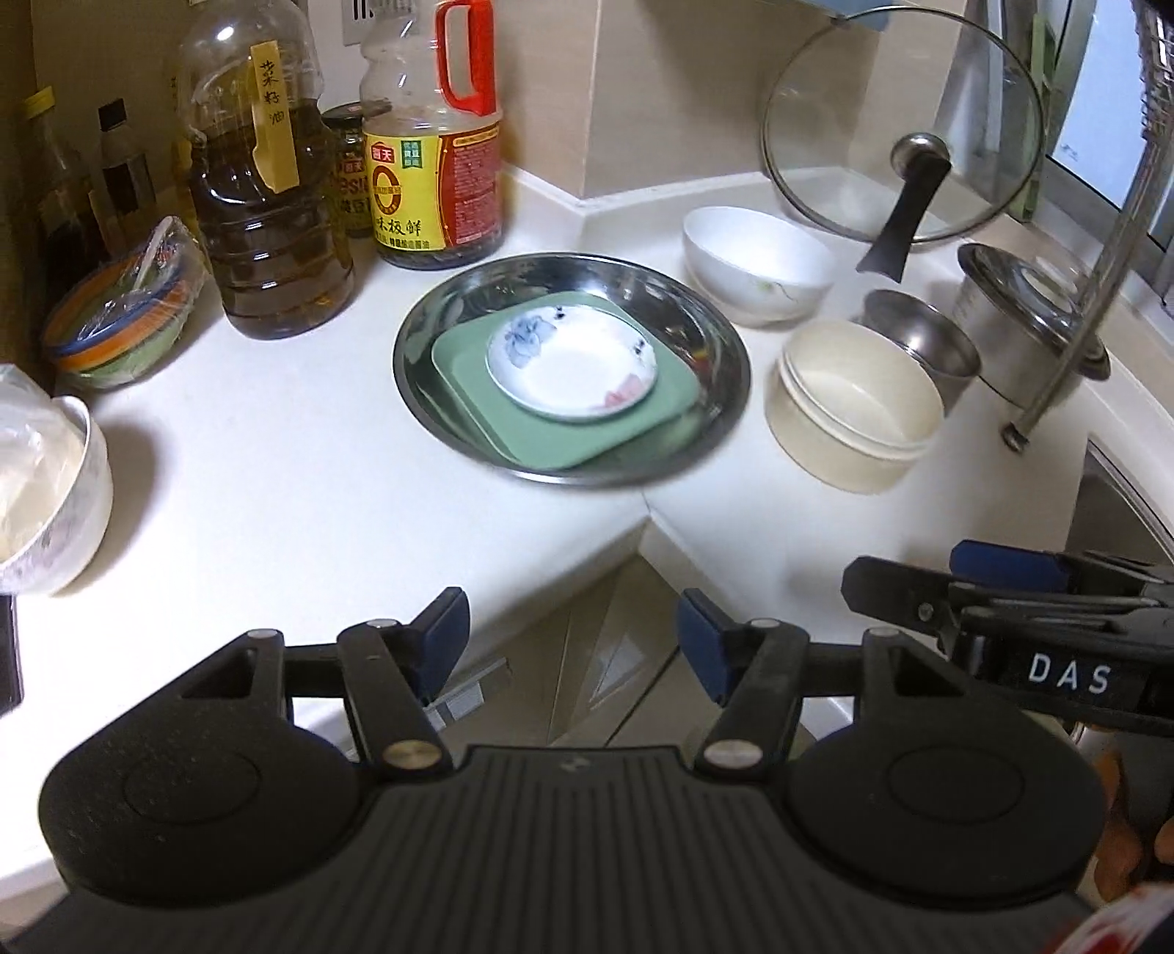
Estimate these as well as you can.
With 12 o'clock as straight ahead, which is closer to the direction of the small steel bowl at 910,323 for a viewer in front of the camera looking back at it: 9 o'clock or 3 o'clock? 9 o'clock.
Should someone behind the camera, looking the same way, grab the small steel bowl at 910,323 with their left or right hand to avoid reaching across their body? Right.
